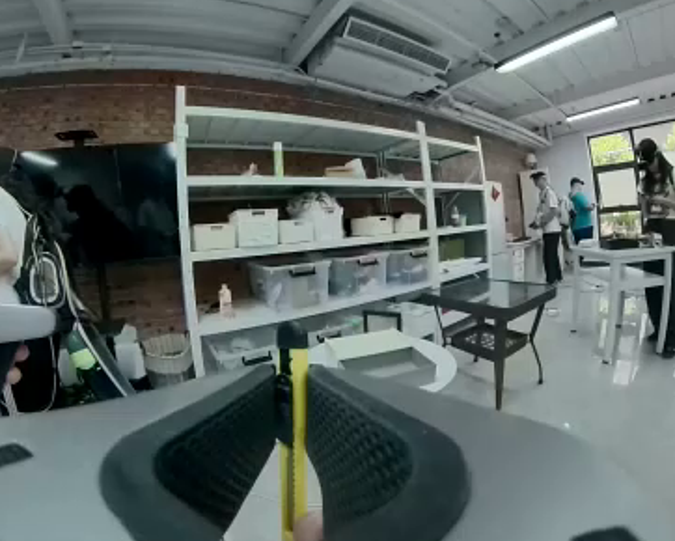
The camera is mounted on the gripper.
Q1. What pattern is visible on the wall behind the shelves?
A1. A brick pattern

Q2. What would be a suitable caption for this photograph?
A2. Gripper and yellow tool in a workroom

Q3. I want to know how far pixel (271, 334) is from the camera.
A3. Roughly 1.81 meters.

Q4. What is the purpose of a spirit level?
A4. A spirit level is used to check whether a surface is perfectly horizontal or vertical.

Q5. What depth would a depth sensor at the camera report for the yellow utility knife at (293, 457)?
A5. It's 0.10 meters away.

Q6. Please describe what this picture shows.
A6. A gripper with dark jaws is close to a slim yellow and black tool in a bright workroom with white storage shelves, tables and several people in the background.

Q7. How far is the box at (381, 357) from where the picture was taken?
A7. It's roughly 0.84 meters from the lens.

